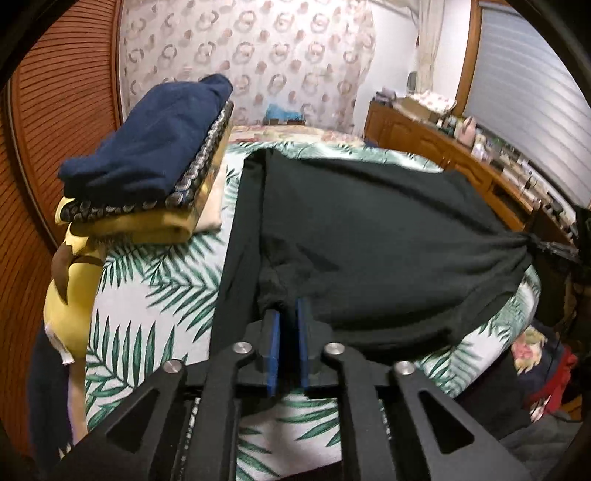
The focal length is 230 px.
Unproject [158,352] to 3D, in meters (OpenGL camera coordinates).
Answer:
(-0.094, -0.073, -0.130)

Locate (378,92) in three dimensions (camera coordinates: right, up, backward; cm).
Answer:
(85.9, 151.7, -171.9)

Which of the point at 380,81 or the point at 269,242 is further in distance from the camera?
the point at 380,81

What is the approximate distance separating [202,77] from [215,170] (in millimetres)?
1833

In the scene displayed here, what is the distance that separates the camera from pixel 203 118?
23.1 cm

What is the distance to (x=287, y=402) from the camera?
12.2 centimetres

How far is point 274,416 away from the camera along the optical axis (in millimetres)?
114

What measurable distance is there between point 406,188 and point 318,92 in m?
1.904

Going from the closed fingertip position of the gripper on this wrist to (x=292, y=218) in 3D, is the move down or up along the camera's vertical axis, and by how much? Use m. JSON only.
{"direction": "up", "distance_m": 0.063}

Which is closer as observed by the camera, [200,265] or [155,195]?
[155,195]

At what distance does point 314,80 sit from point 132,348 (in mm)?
2172

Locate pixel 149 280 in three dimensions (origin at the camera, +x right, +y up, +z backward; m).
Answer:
(-0.122, -0.028, -0.169)

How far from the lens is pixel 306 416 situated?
0.116 meters

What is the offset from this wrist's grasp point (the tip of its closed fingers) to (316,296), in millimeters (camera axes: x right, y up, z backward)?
(19, 0, -33)

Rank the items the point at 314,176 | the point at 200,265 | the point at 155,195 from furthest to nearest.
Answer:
the point at 314,176, the point at 200,265, the point at 155,195

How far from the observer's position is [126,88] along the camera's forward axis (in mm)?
1193

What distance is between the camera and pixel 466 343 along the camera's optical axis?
0.153 m

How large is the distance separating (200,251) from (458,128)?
6.405 feet

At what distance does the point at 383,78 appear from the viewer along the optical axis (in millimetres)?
1647

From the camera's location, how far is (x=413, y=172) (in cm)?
36.9

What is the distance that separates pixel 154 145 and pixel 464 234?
401mm

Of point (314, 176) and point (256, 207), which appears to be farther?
point (314, 176)

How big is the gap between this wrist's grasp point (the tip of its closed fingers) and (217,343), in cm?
5.8

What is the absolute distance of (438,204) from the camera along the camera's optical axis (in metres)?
0.293

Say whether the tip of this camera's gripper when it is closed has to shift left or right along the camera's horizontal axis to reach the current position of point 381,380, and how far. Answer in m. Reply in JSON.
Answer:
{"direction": "right", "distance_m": 0.031}

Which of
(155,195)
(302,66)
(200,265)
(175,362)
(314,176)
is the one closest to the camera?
(175,362)

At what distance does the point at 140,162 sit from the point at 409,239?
28.1 cm
